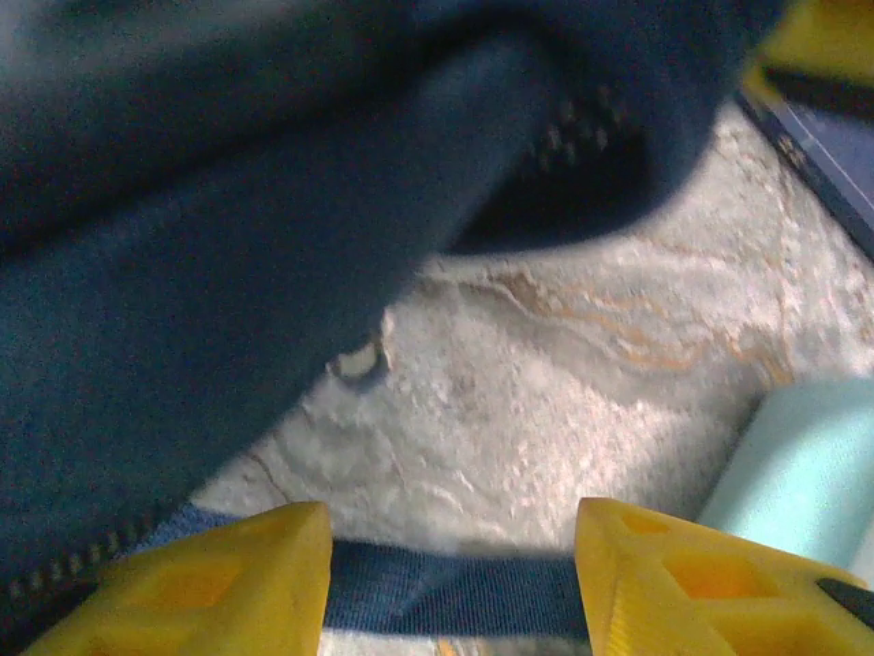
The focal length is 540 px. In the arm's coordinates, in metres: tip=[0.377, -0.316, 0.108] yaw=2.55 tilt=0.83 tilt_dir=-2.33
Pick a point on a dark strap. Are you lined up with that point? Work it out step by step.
Dark strap: pixel (396, 596)
Where the gripper would land, going straight down: (394, 527)
Gap right in the picture ≈ 0.001 m
Gap up in the picture ≈ -0.021 m
Picture right, in the arm's axes = (cos(yaw), sin(yaw)) = (cos(2.55), sin(2.55)) = (-0.830, 0.558)
Picture up, in the arm's axes = (-sin(yaw), cos(yaw)) = (-0.558, -0.830)
Move = gap right × picture right + gap up × picture up = 0.001 × (-0.830, 0.558) + (-0.021) × (-0.558, -0.830) = (0.011, 0.018) m
New position = tip + move = (0.377, -0.316) + (0.011, 0.018) = (0.388, -0.298) m
Length of the move = √(0.011² + 0.018²) = 0.021 m
Lined up (within 0.02 m)? 0.021 ≥ 0.02, so no
